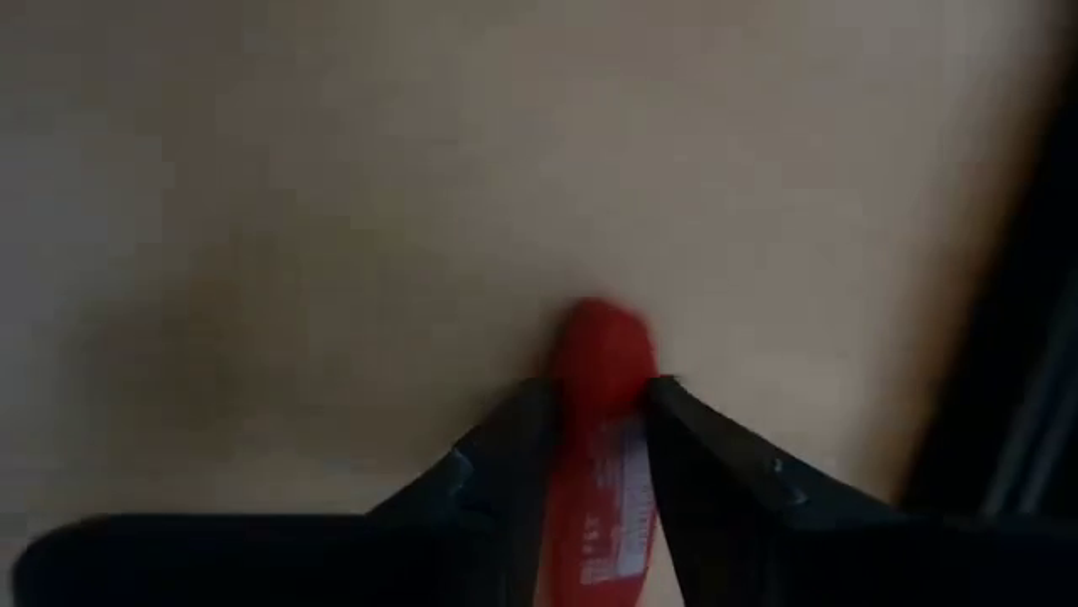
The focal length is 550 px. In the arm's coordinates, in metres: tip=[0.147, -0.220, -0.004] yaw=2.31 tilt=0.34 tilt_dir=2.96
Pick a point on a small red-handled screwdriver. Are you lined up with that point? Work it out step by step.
Small red-handled screwdriver: pixel (600, 454)
Where the gripper would land: (599, 401)
Offset right in the image ≈ -0.002 m
Offset up in the image ≈ -0.009 m
Image right, in the arm's axes = (cos(yaw), sin(yaw)) = (cos(2.31), sin(2.31)) = (-0.674, 0.739)
Image up, in the arm's axes = (-sin(yaw), cos(yaw)) = (-0.739, -0.674)
Move = offset right × image right + offset up × image up = -0.002 × (-0.674, 0.739) + (-0.009) × (-0.739, -0.674) = (0.008, 0.005) m
Goal = tip + move = (0.147, -0.220) + (0.008, 0.005) = (0.155, -0.215) m
Distance to move = √(0.008² + 0.005²) = 0.009 m
Lined up (within 0.02 m)? 0.009 < 0.02, so yes
